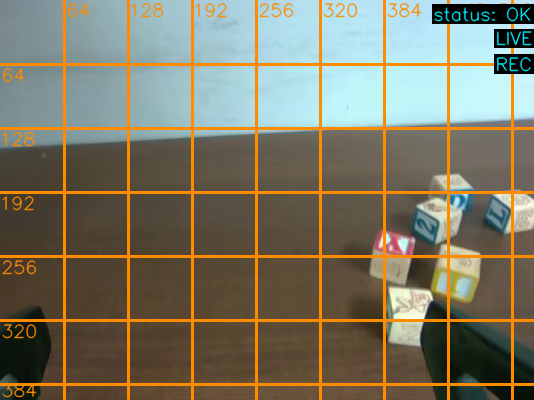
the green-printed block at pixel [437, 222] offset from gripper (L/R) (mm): 189 right
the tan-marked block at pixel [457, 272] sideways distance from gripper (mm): 174 right
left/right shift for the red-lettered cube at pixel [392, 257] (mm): 131 right
